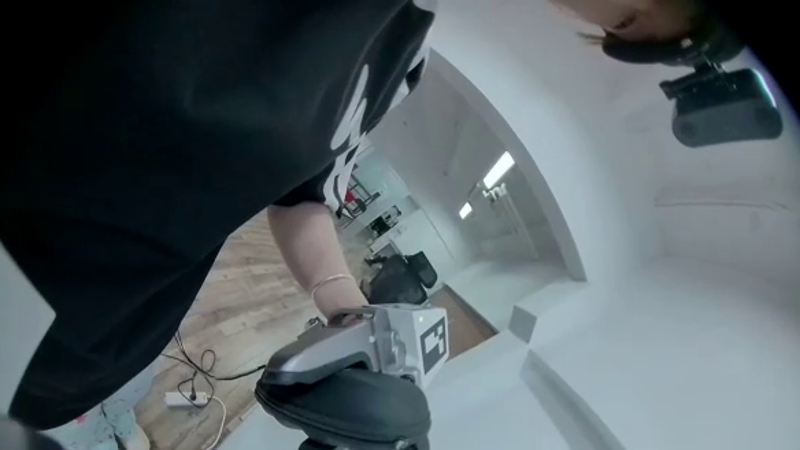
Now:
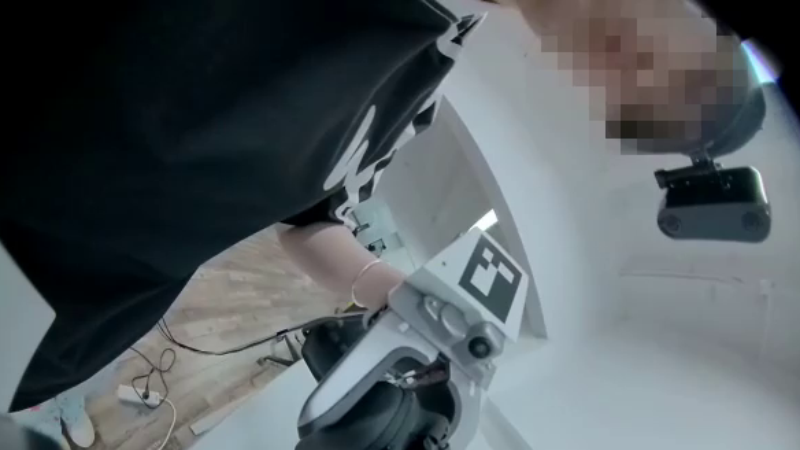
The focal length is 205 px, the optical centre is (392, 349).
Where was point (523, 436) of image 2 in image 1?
[571, 387]
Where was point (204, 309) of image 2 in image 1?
[234, 307]
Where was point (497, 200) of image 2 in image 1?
[511, 141]
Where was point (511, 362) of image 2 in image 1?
[552, 309]
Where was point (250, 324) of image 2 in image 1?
[281, 312]
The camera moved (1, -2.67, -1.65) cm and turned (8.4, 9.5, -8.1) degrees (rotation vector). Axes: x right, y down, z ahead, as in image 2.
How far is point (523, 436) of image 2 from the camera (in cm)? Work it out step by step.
In image 1: (571, 387)
Lens distortion: too large to triangulate
Depth ≈ 92.1 cm
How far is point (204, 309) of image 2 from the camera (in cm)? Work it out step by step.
In image 1: (234, 307)
Lens distortion: too large to triangulate
Depth ≈ 105.5 cm
